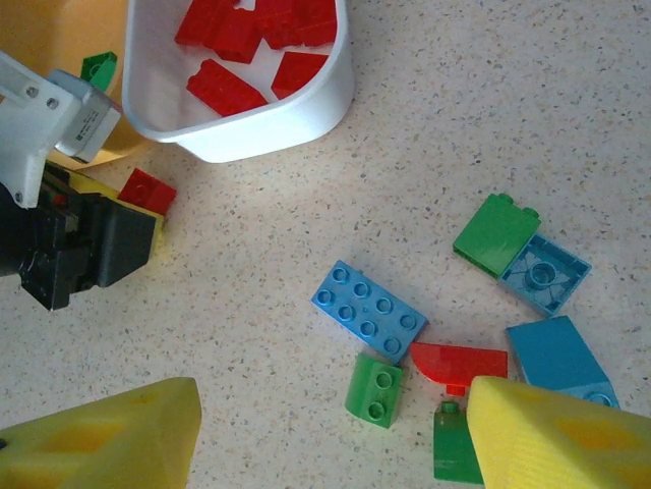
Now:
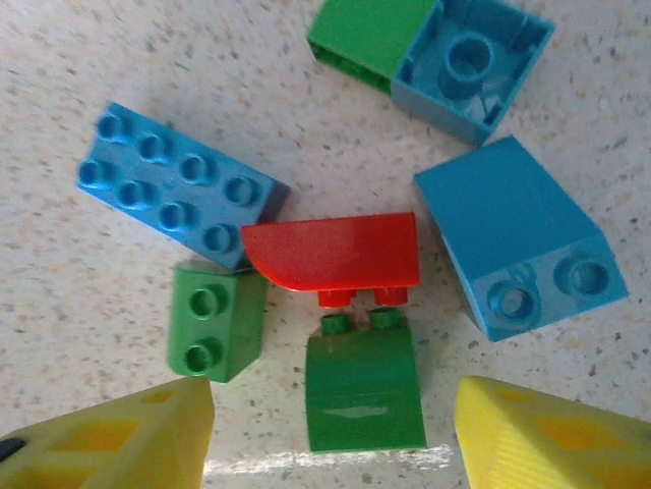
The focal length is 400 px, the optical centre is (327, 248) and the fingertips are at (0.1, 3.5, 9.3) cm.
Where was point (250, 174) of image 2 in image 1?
[414, 313]
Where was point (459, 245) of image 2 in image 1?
[530, 373]
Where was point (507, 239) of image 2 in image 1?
[557, 375]
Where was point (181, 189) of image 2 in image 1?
[372, 314]
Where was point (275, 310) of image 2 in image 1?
[410, 393]
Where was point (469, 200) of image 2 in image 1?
[538, 349]
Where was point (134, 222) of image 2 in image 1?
[336, 326]
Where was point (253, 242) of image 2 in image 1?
[416, 352]
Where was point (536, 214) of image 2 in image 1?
[575, 365]
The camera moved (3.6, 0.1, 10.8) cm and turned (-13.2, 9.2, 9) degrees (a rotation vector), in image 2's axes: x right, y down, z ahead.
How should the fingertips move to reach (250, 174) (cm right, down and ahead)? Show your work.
Match in image 1: (414, 313)
Lens distortion: small
With the camera's turn undone = (414, 313) rotated by (13.2, -9.2, -9) degrees = (350, 211)
Parallax in x = 350 - 250 = 100 px
Pixels from centre = 350 - 327 = 23 px
Depth = (focal length · move right - pixels from centre · move ahead) / parallax = (400 · 3.6 - 23 · 10.8) / 100 = (1440 - 248.4) / 100 = 1191.6 / 100 = 11.9 cm
Right of the camera = (x - centre x) · depth / focal length = (250 - 327) · 11.9 / 400 = -2.3 cm
Down from the camera = (y - centre y) · depth / focal length = (174 - 248) · 11.9 / 400 = -2.2 cm
Offset = (right, down, depth) - fingertips = (-2.3, -2.2, 11.9) - (0.1, 3.5, 9.3) = (-2.4, -5.7, 2.6) cm
Would closing now pinch that exact spot? no
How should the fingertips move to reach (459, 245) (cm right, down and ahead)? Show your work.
Match in image 1: (530, 373)
Lens distortion: small
With the camera's turn undone = (530, 373) rotated by (13.2, -9.2, -9) degrees = (458, 248)
Parallax in y = 248 - 245 = 3 px, too small to triangulate
Depth by eye ≈ 10.0 cm
Right of the camera = (x - centre x) · depth / focal length = (459 - 327) · 10.0 / 400 = 3.3 cm
Down from the camera = (y - centre y) · depth / focal length = (245 - 248) · 10.0 / 400 = -0.1 cm
Offset = (right, down, depth) - fingertips = (3.3, -0.1, 10.0) - (0.1, 3.5, 9.3) = (3.2, -3.6, 0.7) cm
Would closing now pinch that exact spot? no
